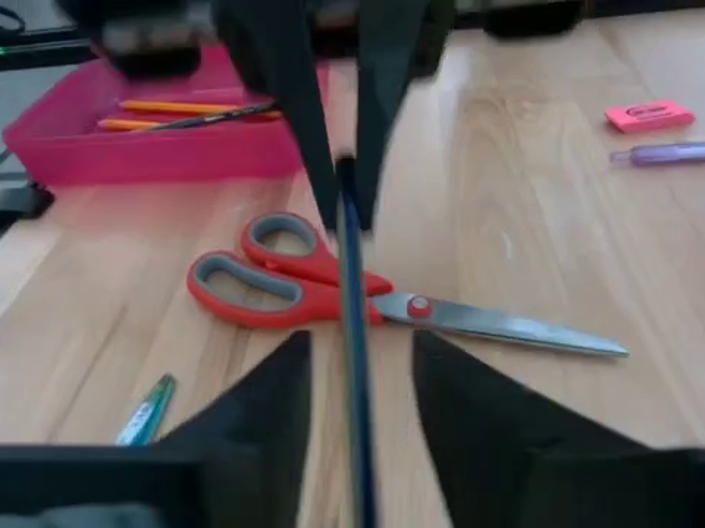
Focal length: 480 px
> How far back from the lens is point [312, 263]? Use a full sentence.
The camera sees point [312, 263] at a depth of 9.0in.
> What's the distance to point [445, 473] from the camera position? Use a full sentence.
The distance between the lens and point [445, 473] is 3.4in.
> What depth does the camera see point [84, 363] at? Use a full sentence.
From where the picture was taken, point [84, 363] is about 8.2in away.
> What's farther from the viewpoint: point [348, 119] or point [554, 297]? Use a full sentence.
Comparing point [348, 119] with point [554, 297], the object at greater depth is point [348, 119].
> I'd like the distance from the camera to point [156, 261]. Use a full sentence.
In camera coordinates, point [156, 261] has a depth of 10.0in.
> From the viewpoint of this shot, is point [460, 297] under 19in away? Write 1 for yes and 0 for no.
1
